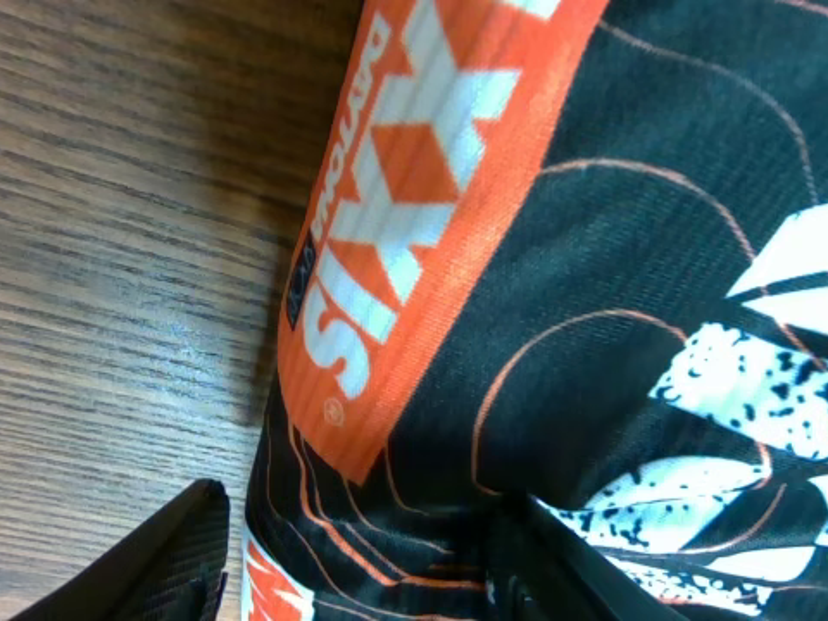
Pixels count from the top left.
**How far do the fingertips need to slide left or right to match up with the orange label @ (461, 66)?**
Roughly 1.1 centimeters right.

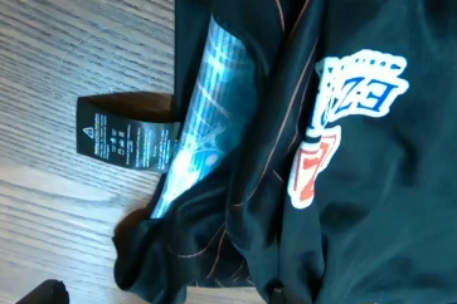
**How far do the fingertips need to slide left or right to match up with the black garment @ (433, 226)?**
Roughly 11.8 centimeters right.

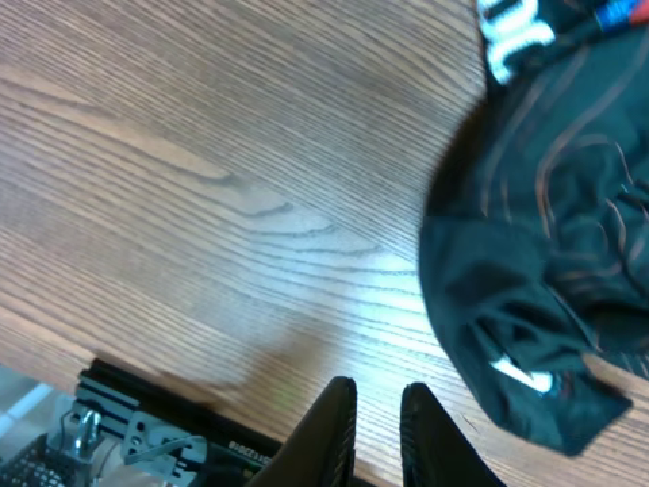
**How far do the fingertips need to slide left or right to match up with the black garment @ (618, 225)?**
Roughly 13.4 centimeters right.

